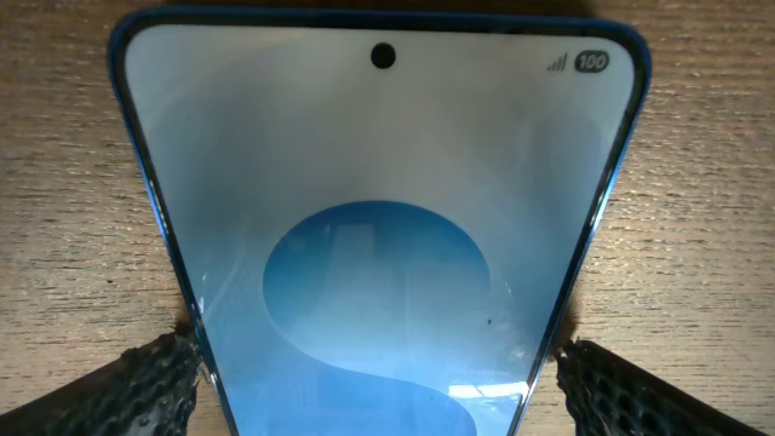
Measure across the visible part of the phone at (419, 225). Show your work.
Physical size: about 7.7 cm
Endpoints: (156, 219), (594, 229)
Size in the image = sqrt((594 - 156)^2 + (229 - 219)^2) = 438 px
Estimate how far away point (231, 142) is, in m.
0.06
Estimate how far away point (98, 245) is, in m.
0.08
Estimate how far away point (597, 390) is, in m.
0.08
